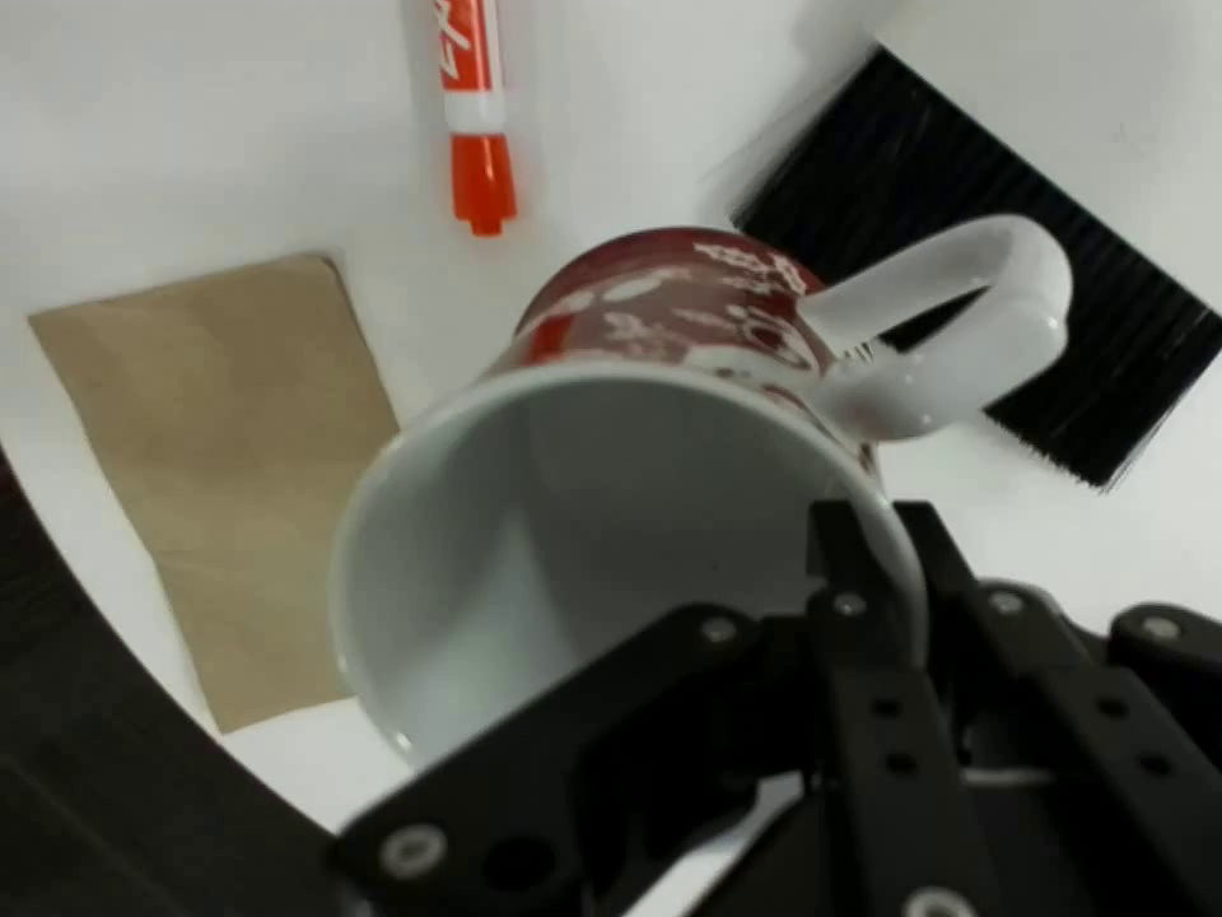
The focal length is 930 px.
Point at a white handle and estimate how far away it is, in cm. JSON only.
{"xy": [892, 396], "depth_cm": 13.7}
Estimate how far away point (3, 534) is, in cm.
117.9
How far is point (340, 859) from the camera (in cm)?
8.1
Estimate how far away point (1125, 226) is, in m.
0.255
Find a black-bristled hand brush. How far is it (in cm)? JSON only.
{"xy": [892, 170], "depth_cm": 25.5}
